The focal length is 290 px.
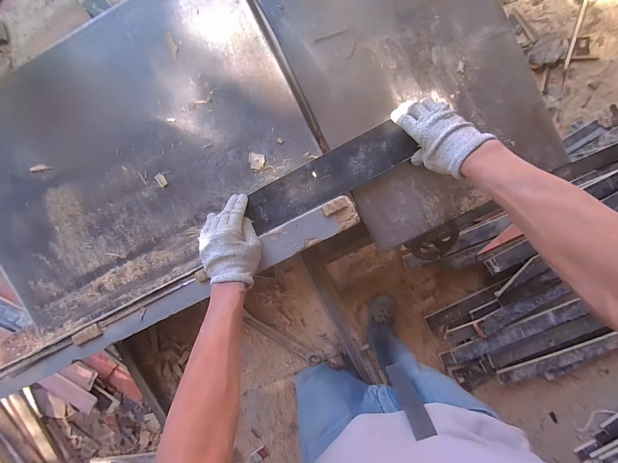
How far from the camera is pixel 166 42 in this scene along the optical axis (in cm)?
55.4

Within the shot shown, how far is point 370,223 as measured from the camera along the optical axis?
0.576 metres

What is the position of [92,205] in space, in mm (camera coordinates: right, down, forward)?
(-456, -54, 615)

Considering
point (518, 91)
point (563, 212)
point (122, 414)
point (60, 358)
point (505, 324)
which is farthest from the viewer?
point (122, 414)

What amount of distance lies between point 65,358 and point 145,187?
39.0cm

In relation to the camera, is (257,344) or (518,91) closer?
(518,91)

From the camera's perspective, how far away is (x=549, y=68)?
115.4cm

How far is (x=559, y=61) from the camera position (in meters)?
1.143

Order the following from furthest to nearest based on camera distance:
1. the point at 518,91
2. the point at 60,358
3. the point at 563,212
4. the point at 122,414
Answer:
the point at 122,414 > the point at 60,358 > the point at 518,91 > the point at 563,212

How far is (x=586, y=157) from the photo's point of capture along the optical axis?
3.868 ft

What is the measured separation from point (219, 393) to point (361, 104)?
515mm

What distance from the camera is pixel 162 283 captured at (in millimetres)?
622

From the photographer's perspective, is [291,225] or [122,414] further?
[122,414]

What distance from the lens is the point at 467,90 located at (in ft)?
1.744

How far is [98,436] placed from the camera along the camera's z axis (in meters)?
1.582

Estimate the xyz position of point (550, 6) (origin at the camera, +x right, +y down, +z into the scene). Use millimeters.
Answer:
(911, -849, 1129)

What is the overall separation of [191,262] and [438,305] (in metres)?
1.148

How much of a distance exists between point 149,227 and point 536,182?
655 mm

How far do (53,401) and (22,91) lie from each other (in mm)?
1664

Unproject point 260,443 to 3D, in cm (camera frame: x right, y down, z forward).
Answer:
(-26.0, 113.5, 155.1)

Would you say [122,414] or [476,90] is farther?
[122,414]

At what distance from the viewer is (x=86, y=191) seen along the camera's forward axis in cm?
61.1

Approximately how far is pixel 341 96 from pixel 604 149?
126.3 cm
